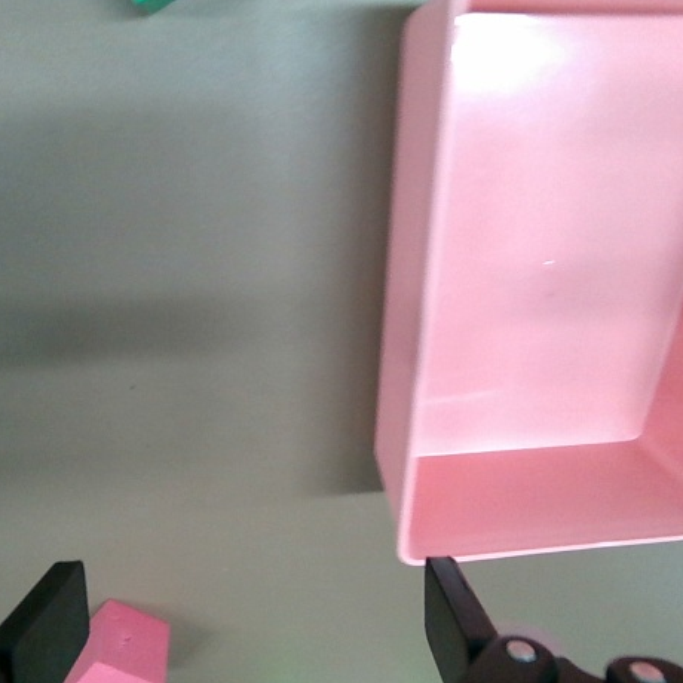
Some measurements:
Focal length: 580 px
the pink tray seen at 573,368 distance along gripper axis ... 26.5 centimeters
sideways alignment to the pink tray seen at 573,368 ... right: 22.2 centimeters
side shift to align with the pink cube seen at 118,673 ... left: 12.0 centimeters
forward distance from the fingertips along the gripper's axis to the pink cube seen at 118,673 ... 24.6 centimeters
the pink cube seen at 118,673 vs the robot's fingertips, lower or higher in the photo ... lower
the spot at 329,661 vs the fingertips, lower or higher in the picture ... lower
